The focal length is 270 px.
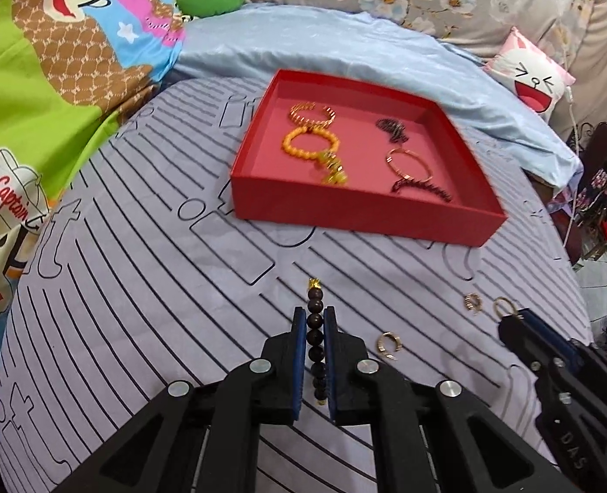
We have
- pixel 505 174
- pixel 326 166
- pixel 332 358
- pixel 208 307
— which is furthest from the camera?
pixel 505 174

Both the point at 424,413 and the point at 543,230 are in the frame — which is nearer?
the point at 424,413

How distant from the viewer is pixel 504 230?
0.836 ft

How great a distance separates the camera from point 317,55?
1.380 feet

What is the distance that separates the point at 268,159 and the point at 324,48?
39.4cm

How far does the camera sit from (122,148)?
26.3 centimetres

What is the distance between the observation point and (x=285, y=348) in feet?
0.284

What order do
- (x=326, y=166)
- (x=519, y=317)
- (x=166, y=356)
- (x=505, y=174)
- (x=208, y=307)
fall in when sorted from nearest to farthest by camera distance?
(x=519, y=317)
(x=166, y=356)
(x=208, y=307)
(x=326, y=166)
(x=505, y=174)

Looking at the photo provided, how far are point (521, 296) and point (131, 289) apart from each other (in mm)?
361

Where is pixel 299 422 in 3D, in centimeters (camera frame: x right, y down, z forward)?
(-0.4, 10.9, 14.1)

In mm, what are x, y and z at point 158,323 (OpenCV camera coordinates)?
(-103, 55, 165)

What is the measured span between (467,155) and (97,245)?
15.62 inches

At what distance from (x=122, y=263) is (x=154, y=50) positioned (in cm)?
47.4

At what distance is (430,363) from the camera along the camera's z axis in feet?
0.554

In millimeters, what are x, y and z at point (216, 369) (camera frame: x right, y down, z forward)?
(-57, 80, 154)

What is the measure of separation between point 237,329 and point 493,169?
415mm

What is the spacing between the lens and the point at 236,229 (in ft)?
0.710

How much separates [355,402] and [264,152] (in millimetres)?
259

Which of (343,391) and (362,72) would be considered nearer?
(343,391)

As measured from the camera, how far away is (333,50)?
457 mm

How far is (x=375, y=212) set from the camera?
20.2 cm

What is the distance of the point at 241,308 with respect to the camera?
18.0cm

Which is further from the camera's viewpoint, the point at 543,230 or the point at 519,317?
the point at 543,230
